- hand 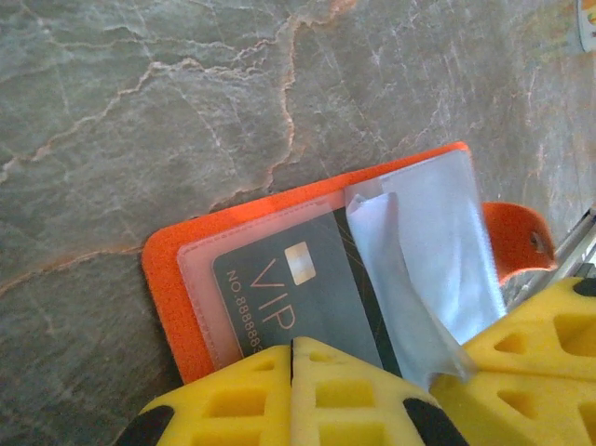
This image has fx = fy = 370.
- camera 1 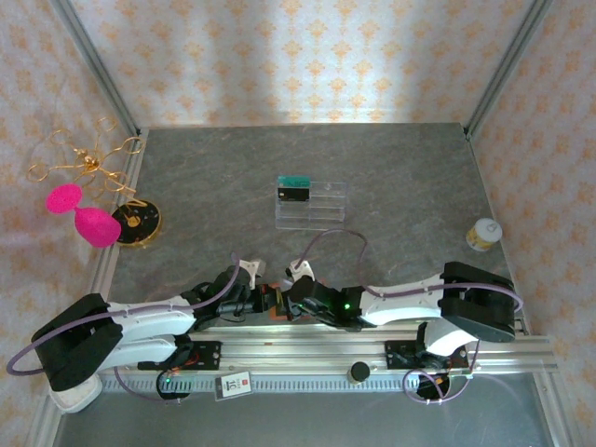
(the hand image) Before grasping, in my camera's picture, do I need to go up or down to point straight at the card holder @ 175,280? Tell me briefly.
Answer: Needs to go up.
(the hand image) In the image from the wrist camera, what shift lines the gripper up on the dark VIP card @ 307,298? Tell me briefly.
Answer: 3 mm to the right and 5 mm up, then it's aligned.
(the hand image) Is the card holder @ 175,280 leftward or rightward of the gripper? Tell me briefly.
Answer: Hmm, left.
